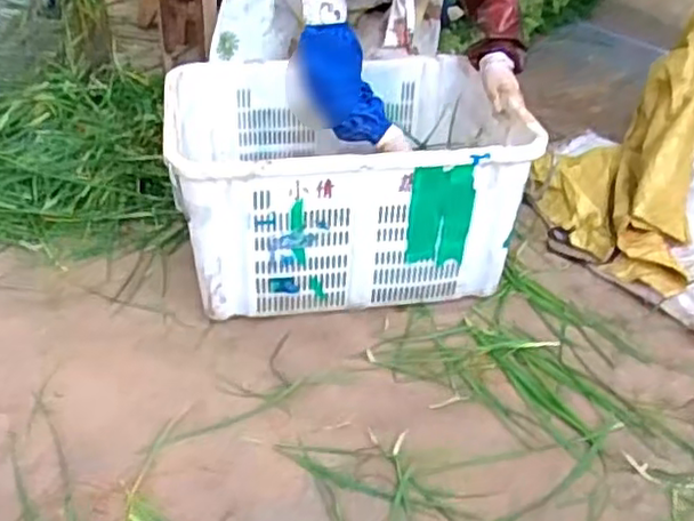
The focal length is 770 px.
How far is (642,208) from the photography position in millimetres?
1810

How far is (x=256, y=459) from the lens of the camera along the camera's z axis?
124.8 cm

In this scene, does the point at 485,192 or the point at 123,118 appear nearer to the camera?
the point at 485,192

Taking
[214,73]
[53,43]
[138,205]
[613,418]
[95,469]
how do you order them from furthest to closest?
[53,43]
[138,205]
[214,73]
[613,418]
[95,469]

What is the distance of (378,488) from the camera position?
1.210m

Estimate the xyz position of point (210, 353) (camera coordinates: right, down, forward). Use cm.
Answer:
(-26.1, 17.8, 146.6)

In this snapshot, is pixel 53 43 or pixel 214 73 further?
pixel 53 43

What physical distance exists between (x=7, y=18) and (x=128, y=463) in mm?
1350

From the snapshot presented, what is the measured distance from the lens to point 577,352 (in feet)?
5.038

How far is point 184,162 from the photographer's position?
4.339 ft

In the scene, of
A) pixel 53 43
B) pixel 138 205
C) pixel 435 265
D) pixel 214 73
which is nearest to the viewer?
pixel 435 265

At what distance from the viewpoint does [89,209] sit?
183.6cm

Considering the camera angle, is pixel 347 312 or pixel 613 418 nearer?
pixel 613 418

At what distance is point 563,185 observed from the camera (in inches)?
76.72

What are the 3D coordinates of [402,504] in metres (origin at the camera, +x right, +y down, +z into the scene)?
(0.085, 0.375, 1.185)

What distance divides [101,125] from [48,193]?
0.288m

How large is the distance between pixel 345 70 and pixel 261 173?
45.6cm

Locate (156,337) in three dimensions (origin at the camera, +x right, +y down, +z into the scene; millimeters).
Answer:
(-373, 151, 1505)

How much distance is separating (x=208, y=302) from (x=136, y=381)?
8.14 inches

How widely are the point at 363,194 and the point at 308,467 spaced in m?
0.497

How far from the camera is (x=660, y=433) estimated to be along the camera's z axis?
53.73 inches

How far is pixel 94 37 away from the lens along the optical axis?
218.1 centimetres

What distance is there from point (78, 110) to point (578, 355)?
1422 mm
